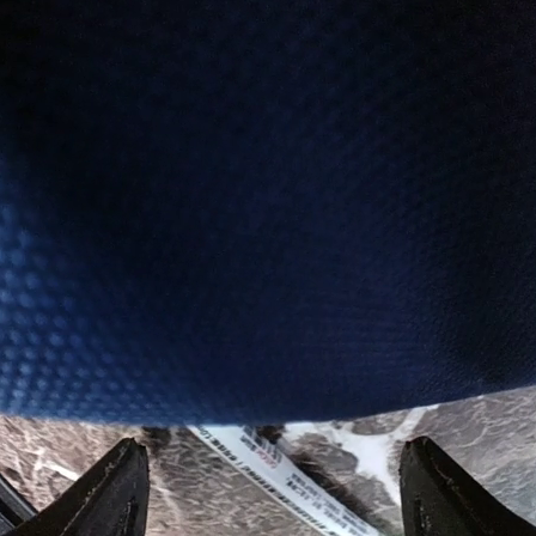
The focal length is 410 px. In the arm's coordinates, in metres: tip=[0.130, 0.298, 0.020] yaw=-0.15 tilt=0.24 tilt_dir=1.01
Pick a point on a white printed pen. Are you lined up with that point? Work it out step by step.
White printed pen: pixel (287, 473)
Going straight down, the gripper lands at: (272, 435)
Error right in the image ≈ 0.004 m
Error up in the image ≈ -0.014 m
Image right, in the arm's axes = (cos(yaw), sin(yaw)) = (cos(-0.15), sin(-0.15)) = (0.989, -0.149)
Image up, in the arm's axes = (-sin(yaw), cos(yaw)) = (0.149, 0.989)
Move = error right × image right + error up × image up = 0.004 × (0.989, -0.149) + (-0.014) × (0.149, 0.989) = (0.002, -0.014) m
Target = tip + move = (0.130, 0.298) + (0.002, -0.014) = (0.132, 0.284) m
Length of the move = √(0.002² + (-0.014)²) = 0.014 m
Lined up (within 0.02 m)? 0.014 < 0.02, so yes
